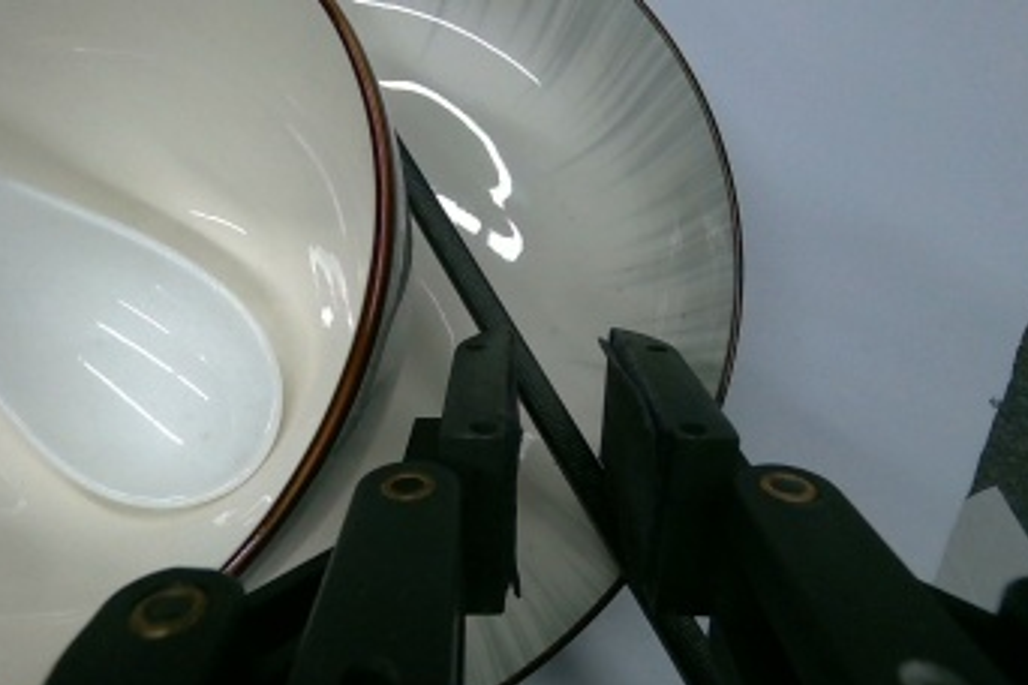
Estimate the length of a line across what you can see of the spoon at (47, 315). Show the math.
Actual size ≈ 3.5 cm
Endpoints: (1, 403), (99, 217)
Size in the image = √((99 - 1)² + (403 - 217)²) = 210 px
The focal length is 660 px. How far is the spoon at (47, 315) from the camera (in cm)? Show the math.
Depth = focal length · actual size / size in the image = 660 · 3.5 / 210 = 11.0 cm
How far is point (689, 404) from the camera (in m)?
0.082
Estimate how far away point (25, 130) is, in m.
0.121
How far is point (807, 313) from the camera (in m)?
0.147
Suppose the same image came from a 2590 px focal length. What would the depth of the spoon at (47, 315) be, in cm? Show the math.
Depth = focal length · actual size / size in the image = 2590 · 3.5 / 210 = 43.2 cm
